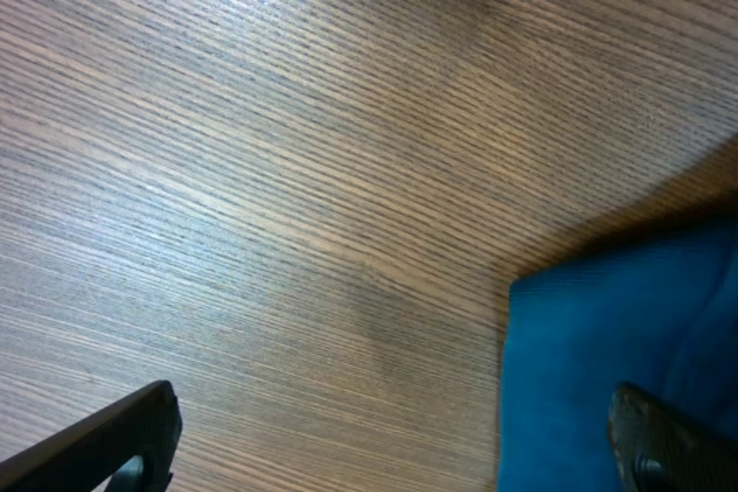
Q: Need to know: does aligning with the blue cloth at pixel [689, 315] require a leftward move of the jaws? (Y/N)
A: N
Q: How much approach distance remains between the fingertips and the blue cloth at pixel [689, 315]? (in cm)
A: ~6.5 cm
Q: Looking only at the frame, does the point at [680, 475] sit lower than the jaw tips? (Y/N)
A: Y
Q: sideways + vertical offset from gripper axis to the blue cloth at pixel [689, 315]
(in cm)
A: 11.0 cm right, 2.3 cm down
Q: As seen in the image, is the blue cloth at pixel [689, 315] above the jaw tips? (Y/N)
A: Y
